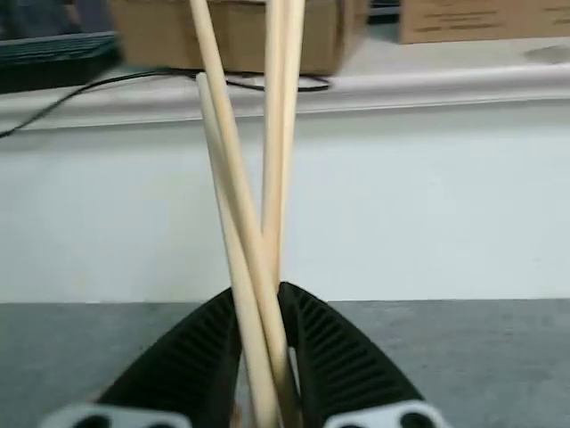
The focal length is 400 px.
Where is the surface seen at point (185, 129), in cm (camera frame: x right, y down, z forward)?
(-10.1, -7.8, 37.0)

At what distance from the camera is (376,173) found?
1.253ft

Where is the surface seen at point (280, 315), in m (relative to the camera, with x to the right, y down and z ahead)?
(-0.004, 0.029, 0.115)

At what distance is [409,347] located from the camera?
40.9 centimetres

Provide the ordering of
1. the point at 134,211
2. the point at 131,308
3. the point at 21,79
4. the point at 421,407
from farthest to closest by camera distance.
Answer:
the point at 131,308
the point at 134,211
the point at 21,79
the point at 421,407

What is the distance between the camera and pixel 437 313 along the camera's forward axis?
1.445ft

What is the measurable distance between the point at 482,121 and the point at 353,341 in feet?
1.021

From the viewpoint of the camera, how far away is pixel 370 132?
35.9cm

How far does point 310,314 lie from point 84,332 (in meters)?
0.456

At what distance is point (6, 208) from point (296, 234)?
0.320 meters

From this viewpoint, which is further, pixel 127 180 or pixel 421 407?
pixel 127 180

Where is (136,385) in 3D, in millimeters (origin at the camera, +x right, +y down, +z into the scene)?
(-32, 35, 82)

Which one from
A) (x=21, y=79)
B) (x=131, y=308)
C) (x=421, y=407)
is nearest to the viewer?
(x=421, y=407)

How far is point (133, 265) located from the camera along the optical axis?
47.6 centimetres

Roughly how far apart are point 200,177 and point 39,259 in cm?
24.6

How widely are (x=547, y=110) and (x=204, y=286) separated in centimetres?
39.5

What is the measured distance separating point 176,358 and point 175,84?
279 mm

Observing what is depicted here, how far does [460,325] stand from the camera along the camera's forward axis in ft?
1.389

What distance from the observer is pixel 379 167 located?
37.8 centimetres

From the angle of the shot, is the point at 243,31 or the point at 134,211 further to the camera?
the point at 134,211

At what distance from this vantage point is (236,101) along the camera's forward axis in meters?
0.315

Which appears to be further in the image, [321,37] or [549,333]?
[549,333]

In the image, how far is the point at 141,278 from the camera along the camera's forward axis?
1.598 feet
